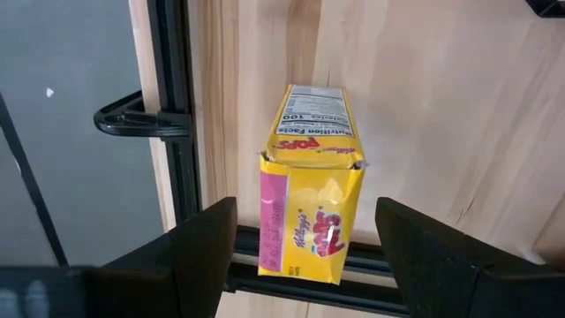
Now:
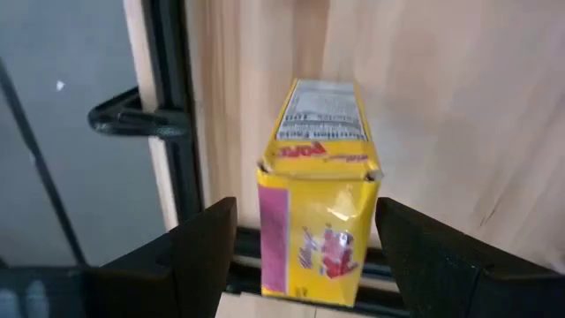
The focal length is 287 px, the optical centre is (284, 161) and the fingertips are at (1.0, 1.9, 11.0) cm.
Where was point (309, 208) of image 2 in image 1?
[304, 192]
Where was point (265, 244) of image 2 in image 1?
[264, 226]
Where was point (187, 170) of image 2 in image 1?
[187, 171]
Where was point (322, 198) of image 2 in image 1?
[316, 184]
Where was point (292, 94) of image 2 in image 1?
[288, 97]
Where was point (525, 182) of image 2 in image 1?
[497, 179]
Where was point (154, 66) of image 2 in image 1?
[158, 70]
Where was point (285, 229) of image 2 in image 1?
[283, 211]
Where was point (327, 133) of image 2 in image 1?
[320, 130]
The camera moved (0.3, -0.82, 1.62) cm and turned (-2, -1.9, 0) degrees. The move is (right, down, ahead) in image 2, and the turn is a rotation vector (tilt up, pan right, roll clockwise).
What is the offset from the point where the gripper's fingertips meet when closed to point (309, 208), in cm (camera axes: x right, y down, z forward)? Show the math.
Match in image 1: (304, 192)
Lens distortion: small
With the camera's turn undone = (304, 192) rotated by (2, 1.9, 0) degrees = (314, 182)
Parallax in y = 182 - 208 = -26 px
Pixels from centre = 182 - 161 = 21 px
Depth = (focal length * move down - pixels from centre * move ahead) / parallax = (287 * (-0.82) - 21 * 1.62) / (-26) = (-235.34 - 34.02) / (-26) = -269.36 / (-26) = 10.4 cm
Right of the camera = (x - centre x) * depth / focal length = (309 - 284) * 10.4 / 287 = 0.9 cm
Down from the camera = (y - centre y) * depth / focal length = (208 - 161) * 10.4 / 287 = 1.7 cm
Offset = (right, down, depth) - fingertips = (0.9, 1.7, 10.4) - (1.0, 1.9, 11.0) = (-0.1, -0.2, -0.6) cm
If I closed now, would that point be between the fingertips? yes
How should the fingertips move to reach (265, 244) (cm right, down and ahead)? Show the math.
Match in image 1: (264, 226)
Lens distortion: small
With the camera's turn undone = (264, 226) rotated by (2, 1.9, 0) degrees = (274, 215)
Parallax in y = 215 - 244 = -29 px
Pixels from centre = 215 - 161 = 54 px
Depth = (focal length * move down - pixels from centre * move ahead) / parallax = (287 * (-0.82) - 54 * 1.62) / (-29) = (-235.34 - 87.48) / (-29) = -322.82 / (-29) = 11.1 cm
Right of the camera = (x - centre x) * depth / focal length = (265 - 284) * 11.1 / 287 = -0.7 cm
Down from the camera = (y - centre y) * depth / focal length = (244 - 161) * 11.1 / 287 = 3.2 cm
Offset = (right, down, depth) - fingertips = (-0.7, 3.2, 11.1) - (1.0, 1.9, 11.0) = (-1.7, 1.3, 0.1) cm
If I closed now, would that point be between the fingertips? maybe
